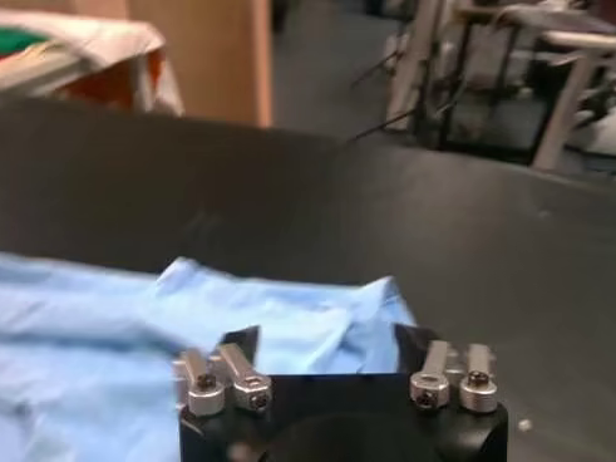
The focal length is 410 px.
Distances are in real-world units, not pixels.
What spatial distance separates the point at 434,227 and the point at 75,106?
59.6cm

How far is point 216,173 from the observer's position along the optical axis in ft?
1.679

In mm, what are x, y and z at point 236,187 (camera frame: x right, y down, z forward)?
(-84, -51, 487)

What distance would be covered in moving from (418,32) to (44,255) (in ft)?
8.160

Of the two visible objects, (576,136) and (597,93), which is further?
(576,136)

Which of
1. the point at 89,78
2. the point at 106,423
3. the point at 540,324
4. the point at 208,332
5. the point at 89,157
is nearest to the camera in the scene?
the point at 106,423

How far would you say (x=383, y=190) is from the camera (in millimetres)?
490

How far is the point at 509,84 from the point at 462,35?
5.750 ft

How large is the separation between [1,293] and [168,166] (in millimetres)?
242

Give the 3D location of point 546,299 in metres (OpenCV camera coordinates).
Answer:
(0.209, 0.060, 0.358)

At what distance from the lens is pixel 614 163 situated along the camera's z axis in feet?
7.700

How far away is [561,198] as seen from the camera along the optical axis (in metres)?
0.489

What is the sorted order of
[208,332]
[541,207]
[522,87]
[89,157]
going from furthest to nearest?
1. [522,87]
2. [89,157]
3. [541,207]
4. [208,332]

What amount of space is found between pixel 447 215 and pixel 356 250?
0.403 feet

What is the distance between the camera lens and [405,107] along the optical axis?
247.8cm

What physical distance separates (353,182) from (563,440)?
1.083 ft

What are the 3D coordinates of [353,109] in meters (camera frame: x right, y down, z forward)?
(0.319, -0.855, 2.931)

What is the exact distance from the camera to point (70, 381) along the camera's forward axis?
0.273 metres

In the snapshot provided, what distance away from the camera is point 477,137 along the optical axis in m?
2.584

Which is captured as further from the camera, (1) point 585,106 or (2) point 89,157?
(1) point 585,106

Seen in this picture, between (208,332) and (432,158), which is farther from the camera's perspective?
(432,158)

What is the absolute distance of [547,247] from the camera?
41.5 centimetres

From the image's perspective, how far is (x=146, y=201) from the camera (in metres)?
0.460
